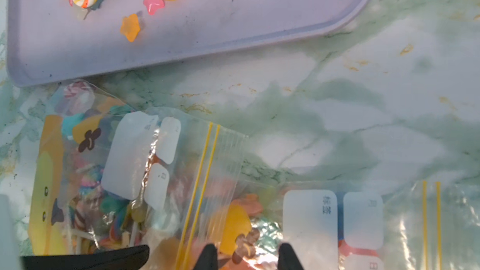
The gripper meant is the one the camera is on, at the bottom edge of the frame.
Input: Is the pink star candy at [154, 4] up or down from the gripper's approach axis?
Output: up
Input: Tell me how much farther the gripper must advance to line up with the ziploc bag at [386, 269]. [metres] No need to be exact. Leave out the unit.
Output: 0.02
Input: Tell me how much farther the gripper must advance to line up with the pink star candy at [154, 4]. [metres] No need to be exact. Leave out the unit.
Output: 0.17
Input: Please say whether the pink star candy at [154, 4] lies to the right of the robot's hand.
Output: no
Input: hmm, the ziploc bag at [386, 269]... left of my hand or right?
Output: right
